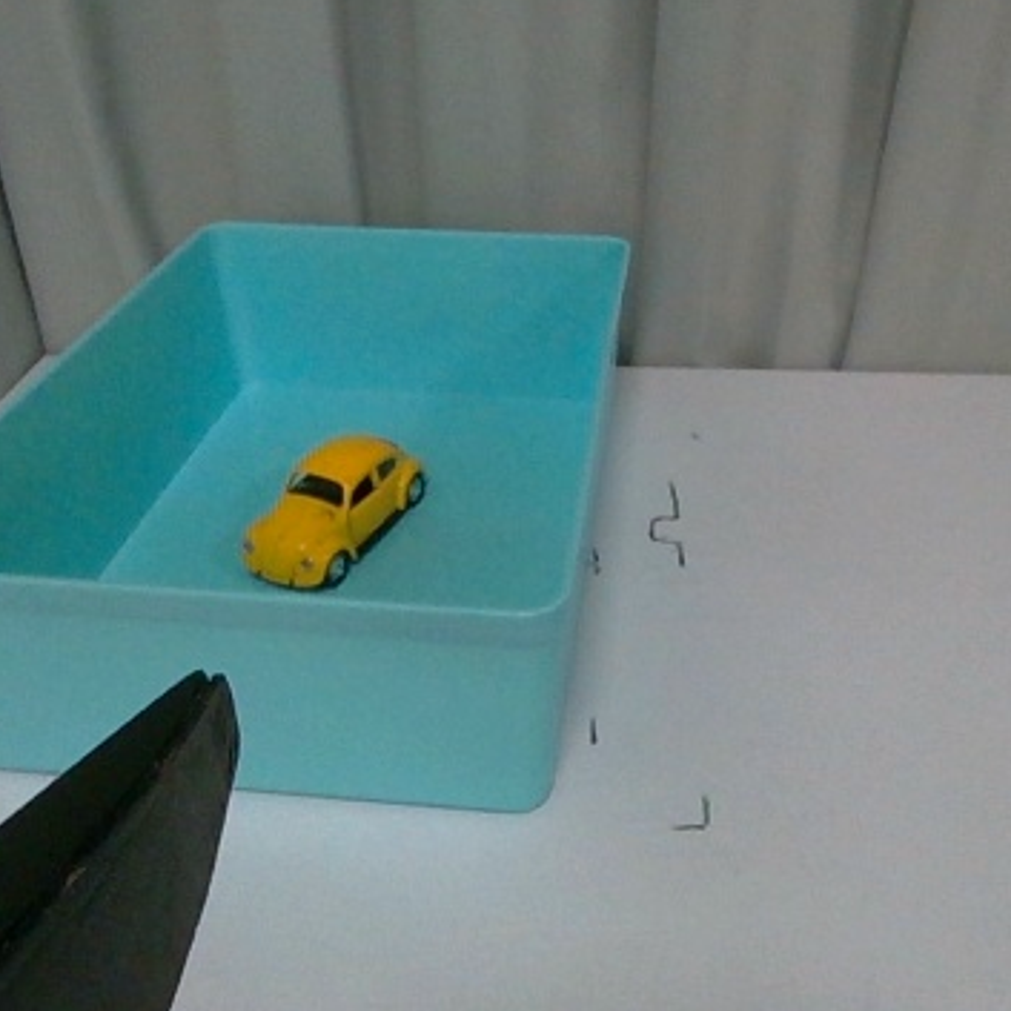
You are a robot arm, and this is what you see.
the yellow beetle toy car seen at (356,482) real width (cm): 4.5
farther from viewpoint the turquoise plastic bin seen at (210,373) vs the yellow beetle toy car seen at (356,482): turquoise plastic bin
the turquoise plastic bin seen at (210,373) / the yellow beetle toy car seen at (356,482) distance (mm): 155
